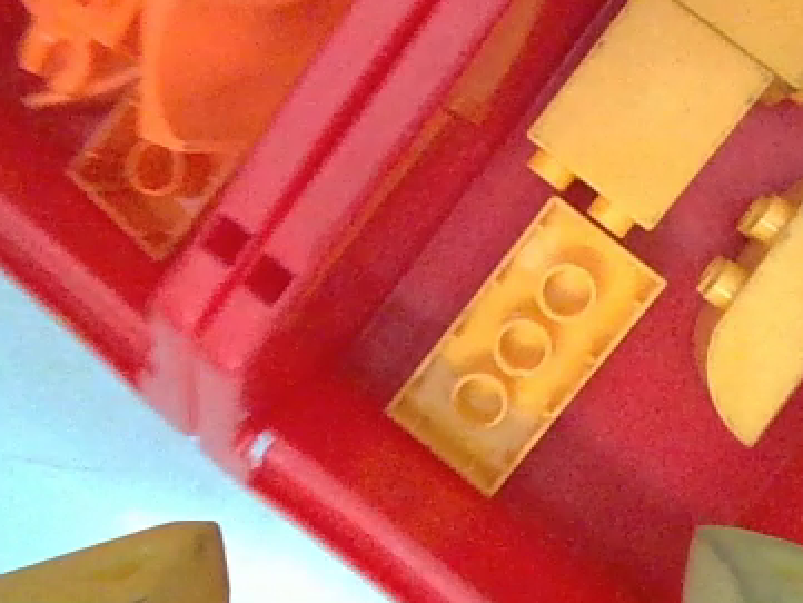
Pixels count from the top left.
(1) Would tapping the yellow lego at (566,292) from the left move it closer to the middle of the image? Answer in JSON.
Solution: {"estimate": "no"}
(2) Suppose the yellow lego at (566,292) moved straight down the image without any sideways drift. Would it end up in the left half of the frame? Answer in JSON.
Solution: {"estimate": "no"}
